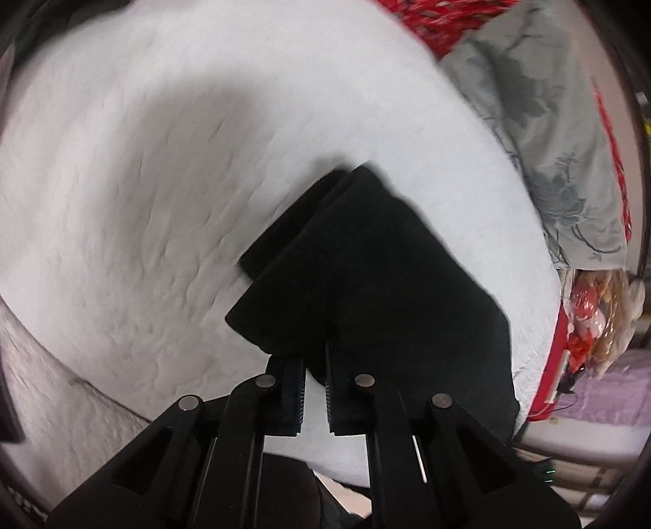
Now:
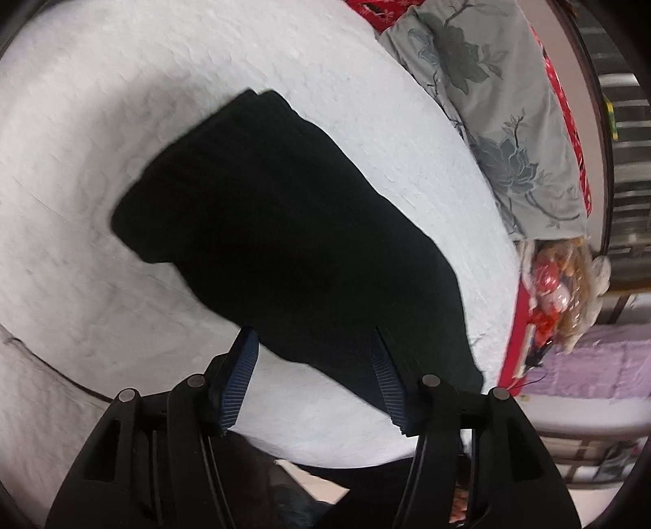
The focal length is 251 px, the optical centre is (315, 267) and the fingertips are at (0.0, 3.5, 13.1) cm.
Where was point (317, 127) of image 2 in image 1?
[405, 198]
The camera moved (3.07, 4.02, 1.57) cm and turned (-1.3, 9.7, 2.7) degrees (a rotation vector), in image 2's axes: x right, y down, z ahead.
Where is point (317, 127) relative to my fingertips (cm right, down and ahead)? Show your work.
In image 1: (405, 198)
Lens distortion: too large to triangulate
Estimated depth ≈ 15.2 cm
Right of the camera ≈ 0.2 cm
Down from the camera ≈ -9.5 cm
Offset = (right, down, depth) - fingertips = (0.2, -9.5, 15.2) - (0.0, 3.5, 13.1) = (0.2, -13.0, 2.1) cm
Is that point where the fingertips would close? no
